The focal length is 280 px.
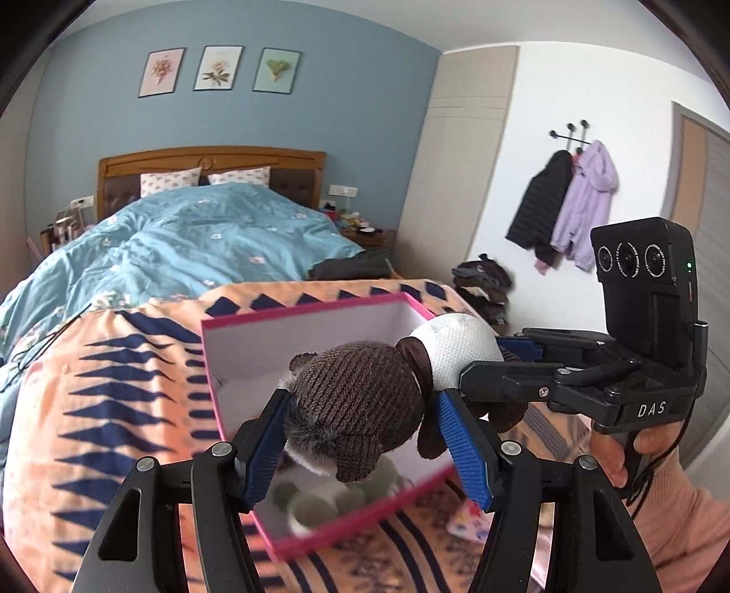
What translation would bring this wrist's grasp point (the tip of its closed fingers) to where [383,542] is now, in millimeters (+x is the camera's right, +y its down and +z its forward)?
(17, 181, 83)

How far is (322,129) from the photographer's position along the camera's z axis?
5.729 ft

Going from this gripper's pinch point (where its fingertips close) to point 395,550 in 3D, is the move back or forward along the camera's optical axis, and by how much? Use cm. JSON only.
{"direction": "forward", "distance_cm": 7.7}

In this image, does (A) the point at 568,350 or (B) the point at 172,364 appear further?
(B) the point at 172,364

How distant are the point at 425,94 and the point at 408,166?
0.740 metres

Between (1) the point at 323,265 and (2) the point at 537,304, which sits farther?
(2) the point at 537,304

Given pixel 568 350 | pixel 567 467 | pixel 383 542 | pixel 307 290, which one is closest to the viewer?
pixel 567 467

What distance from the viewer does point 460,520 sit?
220 mm

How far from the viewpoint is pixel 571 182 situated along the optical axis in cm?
107.0

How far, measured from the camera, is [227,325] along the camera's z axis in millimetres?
286

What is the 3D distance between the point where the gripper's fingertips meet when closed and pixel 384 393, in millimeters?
24

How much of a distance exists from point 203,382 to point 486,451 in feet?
1.168

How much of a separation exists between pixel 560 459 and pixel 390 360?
0.411 meters

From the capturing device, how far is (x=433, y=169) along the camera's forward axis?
203.1 centimetres

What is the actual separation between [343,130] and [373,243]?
96.2 cm

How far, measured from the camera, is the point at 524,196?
1.404 meters

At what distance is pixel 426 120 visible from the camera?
1.973m

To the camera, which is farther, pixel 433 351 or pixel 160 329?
pixel 160 329

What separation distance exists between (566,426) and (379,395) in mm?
476

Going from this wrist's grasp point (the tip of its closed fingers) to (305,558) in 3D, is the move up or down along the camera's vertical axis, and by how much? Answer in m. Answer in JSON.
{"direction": "down", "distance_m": 0.180}

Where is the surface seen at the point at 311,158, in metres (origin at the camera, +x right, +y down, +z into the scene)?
(-0.412, -1.218, 1.819)

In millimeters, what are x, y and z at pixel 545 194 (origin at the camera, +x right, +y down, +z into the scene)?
(1010, -721, 1235)

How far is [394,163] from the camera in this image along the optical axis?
215.1 centimetres

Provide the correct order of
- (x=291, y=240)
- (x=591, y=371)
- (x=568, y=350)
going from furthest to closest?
(x=291, y=240), (x=568, y=350), (x=591, y=371)

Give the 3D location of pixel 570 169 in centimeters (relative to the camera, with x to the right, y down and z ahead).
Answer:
(111.8, -84.2, 107.1)

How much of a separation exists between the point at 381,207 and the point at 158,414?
2.416 m

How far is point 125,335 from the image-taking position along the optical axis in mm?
343
